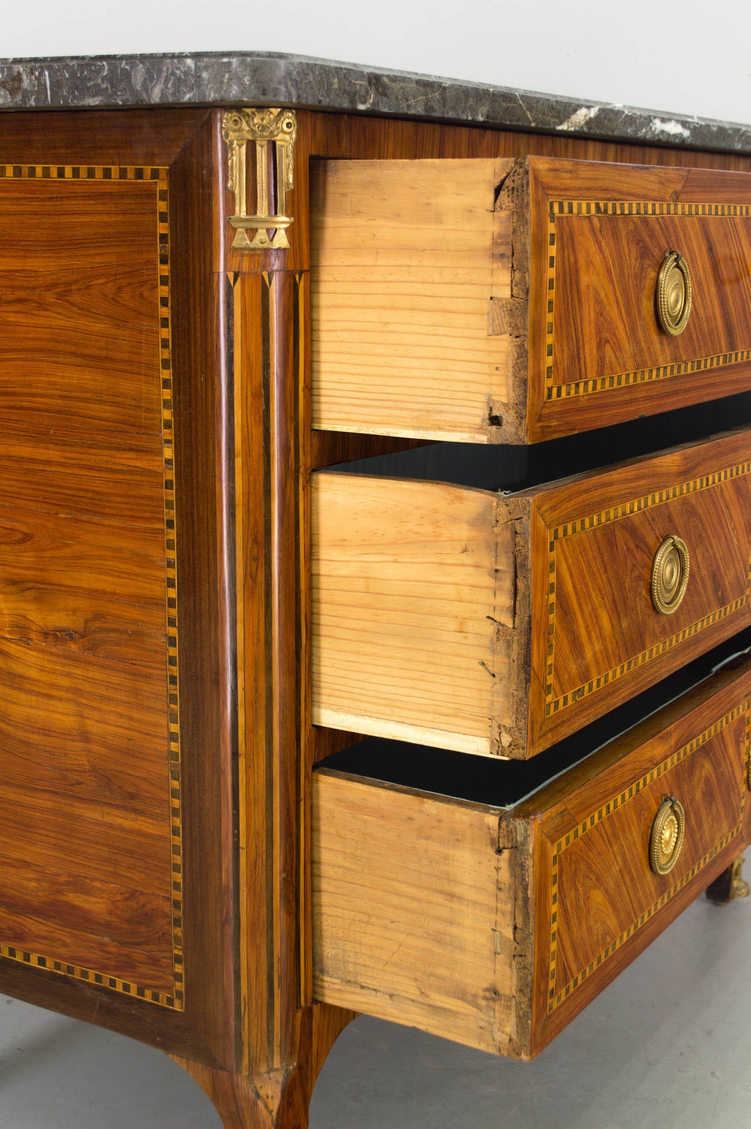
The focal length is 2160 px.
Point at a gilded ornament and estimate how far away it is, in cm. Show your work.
Location: (267, 174)
Edge pixels: (260, 108), (262, 250)
Span in pixels = √((262 - 260)² + (250 - 108)²) = 142 px
Physical span ≈ 9.2 cm
Depth = focal length · physical span / span in pixels = 2160 · 9.2 / 142 = 139.9 cm
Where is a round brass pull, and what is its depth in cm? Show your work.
Location: (666, 836)
Edge pixels: (660, 872), (673, 796)
Span in pixels = √((673 - 660)² + (872 - 796)²) = 77 px
Physical span ≈ 6.2 cm
Depth = focal length · physical span / span in pixels = 2160 · 6.2 / 77 = 173.9 cm
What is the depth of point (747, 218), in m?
1.762
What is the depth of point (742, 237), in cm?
175.6
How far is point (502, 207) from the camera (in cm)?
139.7
